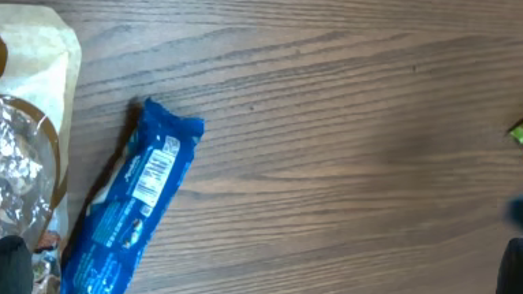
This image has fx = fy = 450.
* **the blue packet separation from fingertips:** 21.7 cm
